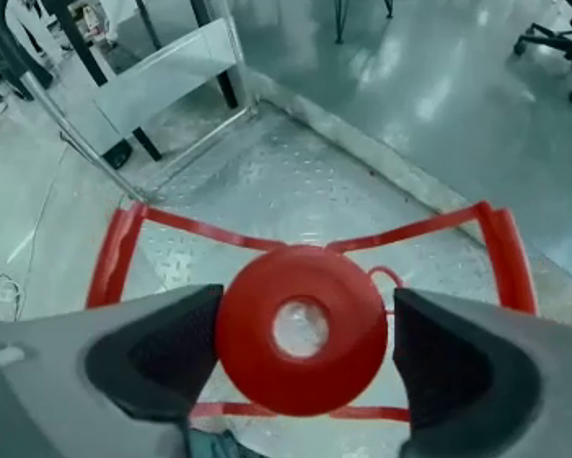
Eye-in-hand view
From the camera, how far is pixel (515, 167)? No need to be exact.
about 52 centimeters
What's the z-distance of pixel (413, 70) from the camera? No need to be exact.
about 69 centimeters
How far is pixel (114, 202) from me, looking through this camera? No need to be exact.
about 96 centimeters
